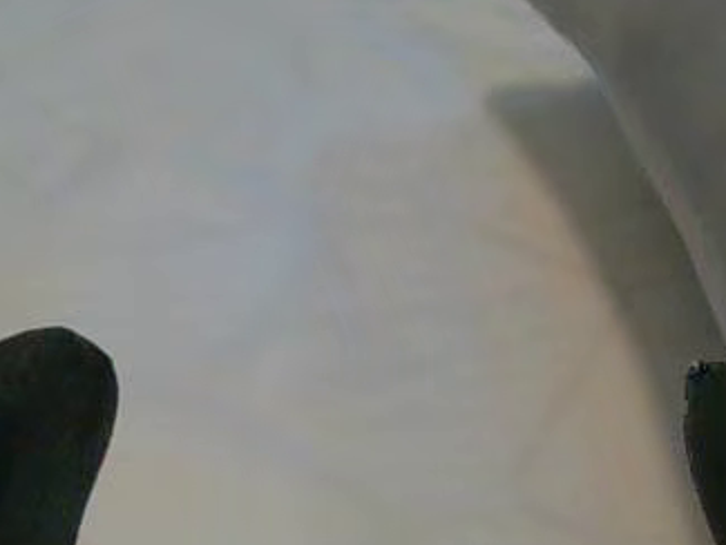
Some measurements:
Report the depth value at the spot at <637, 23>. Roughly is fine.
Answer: 297 mm
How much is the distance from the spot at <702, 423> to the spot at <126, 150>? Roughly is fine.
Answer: 309 mm
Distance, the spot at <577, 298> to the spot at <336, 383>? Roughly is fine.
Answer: 89 mm
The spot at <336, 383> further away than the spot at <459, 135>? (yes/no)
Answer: no
